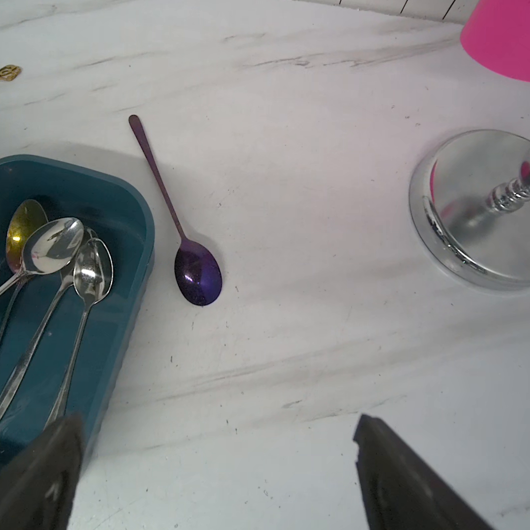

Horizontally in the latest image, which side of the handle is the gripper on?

right

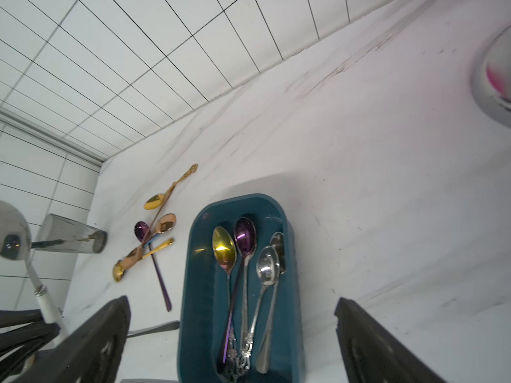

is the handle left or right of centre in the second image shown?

left

